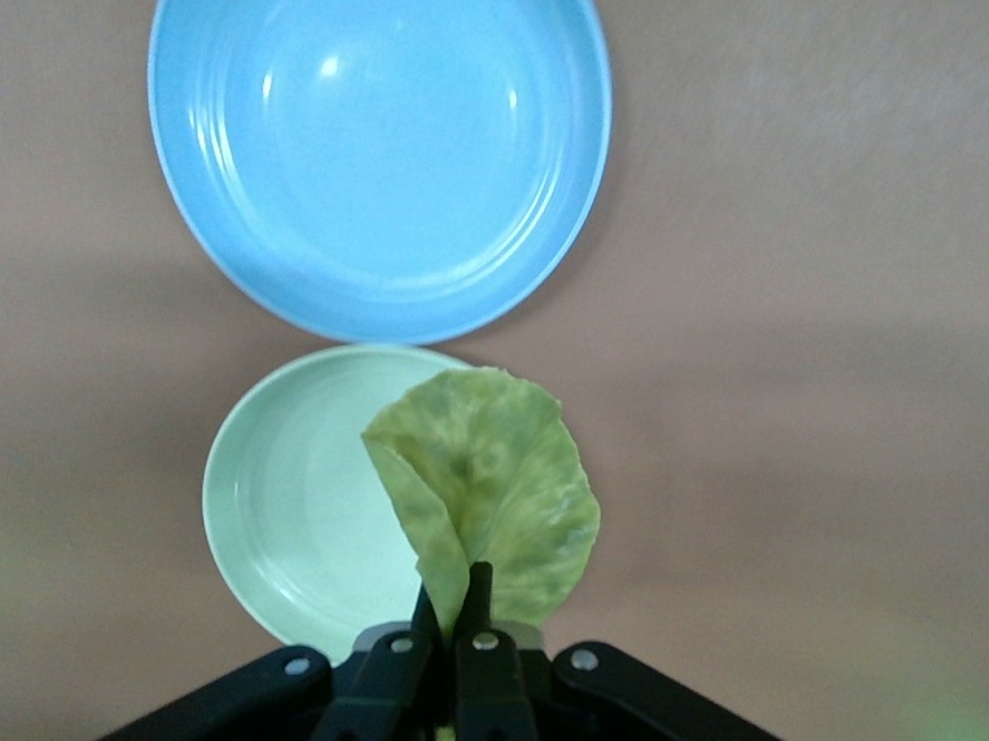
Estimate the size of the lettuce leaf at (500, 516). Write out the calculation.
Real span ≈ 7.0 cm
Opposite edges: (440, 372), (543, 620)
Span in pixels = √((543 - 440)² + (620 - 372)²) = 269 px
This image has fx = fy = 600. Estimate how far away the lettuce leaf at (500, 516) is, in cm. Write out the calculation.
Distance = focal length × real span / span in pixels = 600 × 7.0 / 269 = 15.6 cm
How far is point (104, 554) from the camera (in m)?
0.362
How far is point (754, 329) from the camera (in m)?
0.297
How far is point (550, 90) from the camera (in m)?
0.261
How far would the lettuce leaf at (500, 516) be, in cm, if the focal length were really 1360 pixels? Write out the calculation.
Distance = focal length × real span / span in pixels = 1360 × 7.0 / 269 = 35.4 cm
